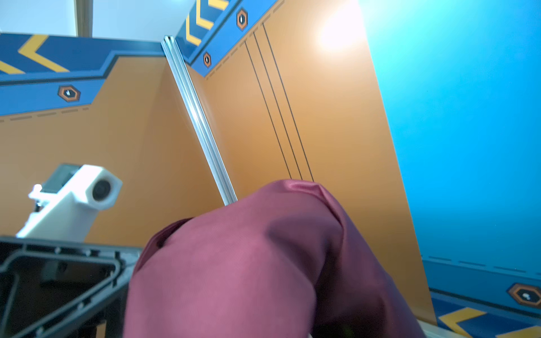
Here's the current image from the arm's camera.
Camera distance of point (x=468, y=91)?
28.9 cm
Point (x=413, y=249) is how far from the camera?
41.5 cm
Measure point (x=156, y=66) to point (x=468, y=91), straight line.
84.0 cm
Please report the distance between the lens and point (x=401, y=259).
43.8 cm
At what distance from the camera does point (x=84, y=141) appear?
53.3 cm
What's the straight distance from point (x=487, y=28) over to point (x=181, y=17)?
76.1 cm
How far is point (x=181, y=17) from where the picture was taken?
64.4 cm
So how far away from us is point (x=156, y=66) in this picture?
68.9 cm
